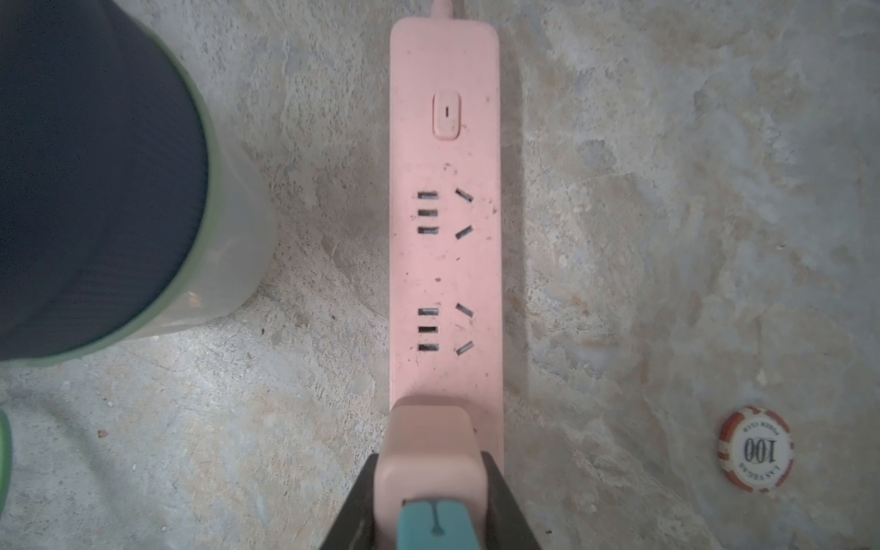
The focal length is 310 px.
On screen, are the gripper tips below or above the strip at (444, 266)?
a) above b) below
b) below
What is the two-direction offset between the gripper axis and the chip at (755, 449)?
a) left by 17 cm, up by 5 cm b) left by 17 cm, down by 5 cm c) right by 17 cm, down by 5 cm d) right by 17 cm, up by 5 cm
c) right by 17 cm, down by 5 cm
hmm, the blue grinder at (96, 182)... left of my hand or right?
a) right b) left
b) left
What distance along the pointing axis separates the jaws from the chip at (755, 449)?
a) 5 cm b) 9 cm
a) 5 cm
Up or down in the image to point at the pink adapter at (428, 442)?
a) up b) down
a) up
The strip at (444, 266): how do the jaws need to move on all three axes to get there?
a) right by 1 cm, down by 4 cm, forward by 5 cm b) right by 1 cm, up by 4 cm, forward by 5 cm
b) right by 1 cm, up by 4 cm, forward by 5 cm
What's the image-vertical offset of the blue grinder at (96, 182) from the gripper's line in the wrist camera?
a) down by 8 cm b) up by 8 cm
b) up by 8 cm
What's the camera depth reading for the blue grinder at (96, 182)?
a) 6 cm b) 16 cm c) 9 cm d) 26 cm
a) 6 cm
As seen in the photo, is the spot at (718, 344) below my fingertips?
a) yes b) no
b) no
